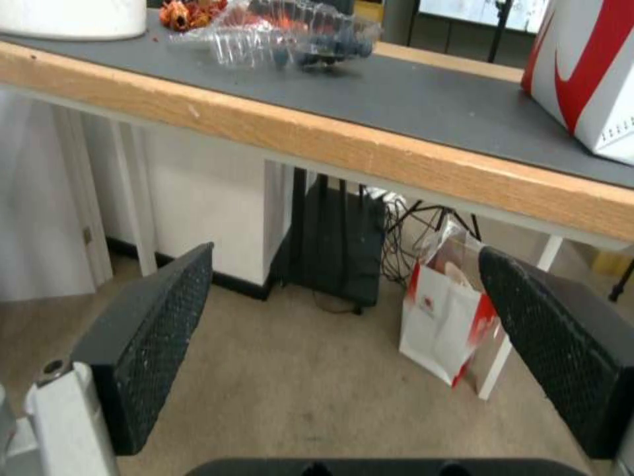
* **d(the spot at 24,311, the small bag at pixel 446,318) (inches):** 56.9
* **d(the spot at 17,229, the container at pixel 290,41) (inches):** 47.0
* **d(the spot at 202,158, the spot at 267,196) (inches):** 9.5
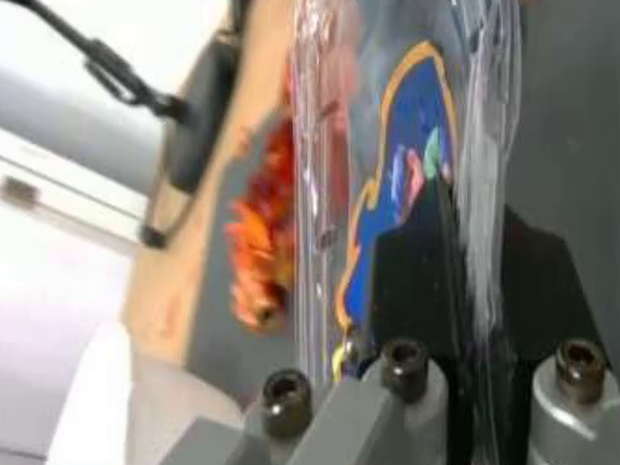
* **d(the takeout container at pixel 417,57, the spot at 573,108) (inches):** 5.0
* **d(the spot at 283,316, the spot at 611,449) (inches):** 13.3
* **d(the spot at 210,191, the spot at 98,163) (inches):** 19.4
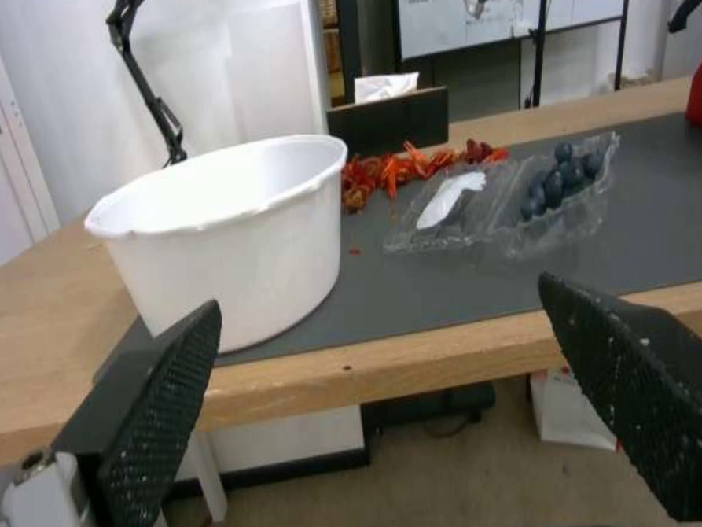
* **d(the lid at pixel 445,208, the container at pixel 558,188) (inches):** 4.7
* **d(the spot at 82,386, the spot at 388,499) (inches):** 38.1
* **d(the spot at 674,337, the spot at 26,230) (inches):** 36.5
